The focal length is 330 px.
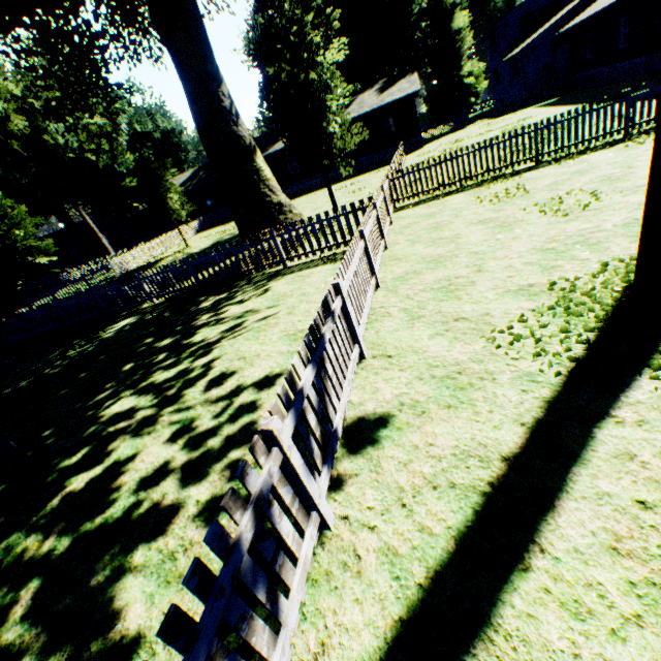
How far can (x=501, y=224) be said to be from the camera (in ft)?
25.5

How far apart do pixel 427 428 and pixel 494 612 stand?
160 centimetres

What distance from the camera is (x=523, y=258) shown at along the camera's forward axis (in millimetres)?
5980

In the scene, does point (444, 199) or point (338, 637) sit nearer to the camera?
point (338, 637)

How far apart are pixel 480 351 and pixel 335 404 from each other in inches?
79.7

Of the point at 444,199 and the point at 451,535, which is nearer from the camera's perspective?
the point at 451,535

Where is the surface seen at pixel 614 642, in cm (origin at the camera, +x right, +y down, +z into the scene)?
(158, 174, 184)

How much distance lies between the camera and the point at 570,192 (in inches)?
309

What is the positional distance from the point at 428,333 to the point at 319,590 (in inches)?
138

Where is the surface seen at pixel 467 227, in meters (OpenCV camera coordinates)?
(3.47, -2.60, 8.38)

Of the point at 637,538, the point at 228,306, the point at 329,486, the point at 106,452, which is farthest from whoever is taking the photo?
the point at 228,306

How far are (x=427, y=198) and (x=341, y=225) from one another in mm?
4431

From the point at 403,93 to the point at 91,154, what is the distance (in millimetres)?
33260

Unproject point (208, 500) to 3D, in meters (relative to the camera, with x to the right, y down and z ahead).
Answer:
(-1.37, 1.90, 3.69)

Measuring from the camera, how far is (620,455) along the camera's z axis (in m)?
2.64

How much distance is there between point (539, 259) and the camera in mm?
5746

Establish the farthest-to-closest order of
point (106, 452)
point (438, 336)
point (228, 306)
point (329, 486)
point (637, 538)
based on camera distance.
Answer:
point (228, 306)
point (106, 452)
point (438, 336)
point (329, 486)
point (637, 538)

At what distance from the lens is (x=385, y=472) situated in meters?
3.23

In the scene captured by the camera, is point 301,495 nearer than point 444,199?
Yes

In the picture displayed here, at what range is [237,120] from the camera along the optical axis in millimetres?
15055

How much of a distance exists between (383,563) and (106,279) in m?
28.6

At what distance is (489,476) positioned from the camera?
2854mm

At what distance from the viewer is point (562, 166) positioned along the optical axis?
10117 millimetres
